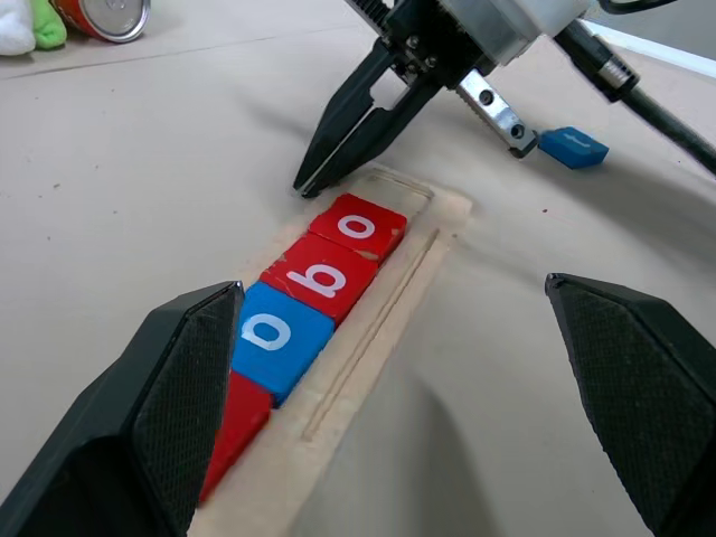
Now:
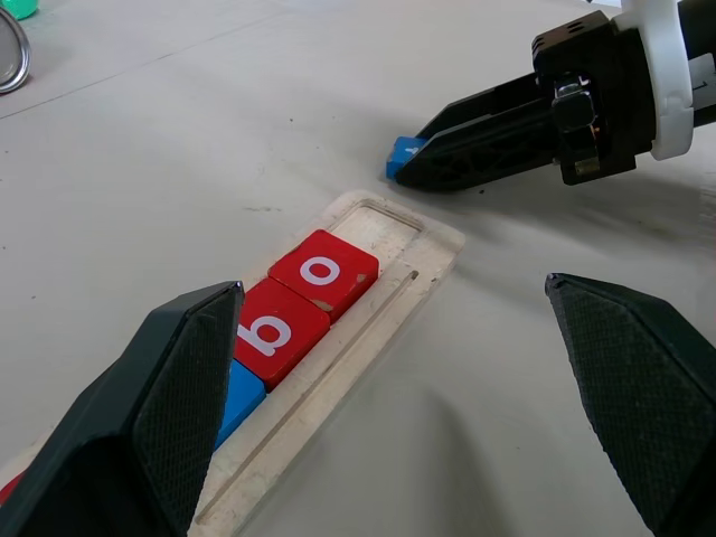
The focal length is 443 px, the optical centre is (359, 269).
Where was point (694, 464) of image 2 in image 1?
on the gripper
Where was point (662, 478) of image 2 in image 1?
on the gripper
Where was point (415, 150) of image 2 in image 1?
moved
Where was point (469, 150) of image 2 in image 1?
moved
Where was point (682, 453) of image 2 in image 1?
on the gripper
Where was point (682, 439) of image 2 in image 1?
on the gripper
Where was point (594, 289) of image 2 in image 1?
on the gripper
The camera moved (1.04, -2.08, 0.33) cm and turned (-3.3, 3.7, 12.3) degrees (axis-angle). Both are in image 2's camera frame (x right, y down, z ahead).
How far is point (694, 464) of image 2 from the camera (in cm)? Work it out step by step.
Match in image 1: it moves with the camera, so can't triangulate
Estimated depth: about 6.0 cm
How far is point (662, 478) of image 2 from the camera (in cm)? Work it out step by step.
Match in image 1: it moves with the camera, so can't triangulate
Estimated depth: about 6.5 cm
